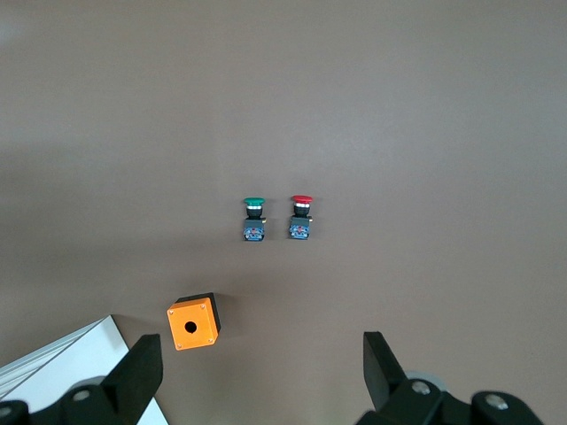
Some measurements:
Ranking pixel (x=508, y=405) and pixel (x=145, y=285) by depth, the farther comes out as pixel (x=145, y=285).
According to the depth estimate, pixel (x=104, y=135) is 647 mm from the camera.
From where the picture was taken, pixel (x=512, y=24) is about 611 mm away.
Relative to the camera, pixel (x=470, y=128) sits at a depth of 633 mm.
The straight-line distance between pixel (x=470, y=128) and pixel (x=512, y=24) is 195 mm.
